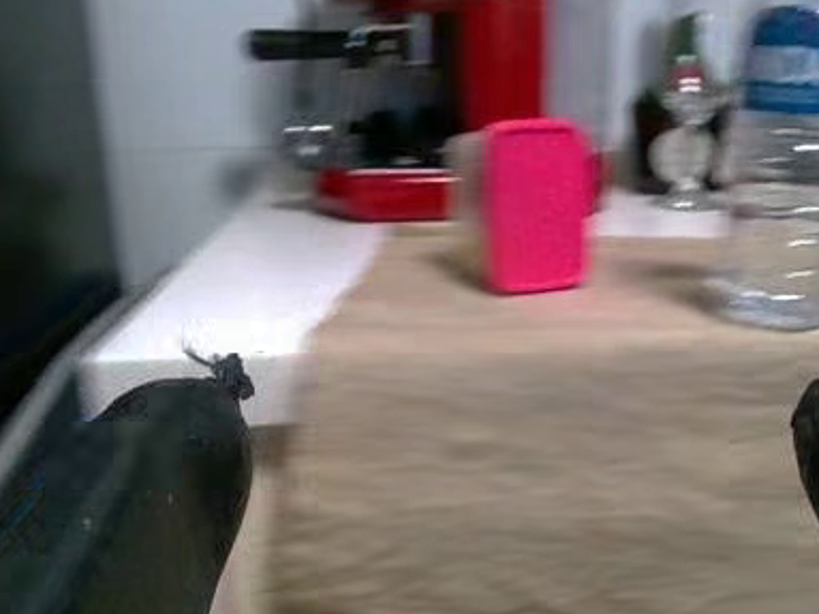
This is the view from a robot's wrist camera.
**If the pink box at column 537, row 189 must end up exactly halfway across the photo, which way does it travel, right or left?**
Left.

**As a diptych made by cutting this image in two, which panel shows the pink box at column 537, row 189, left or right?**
Right.

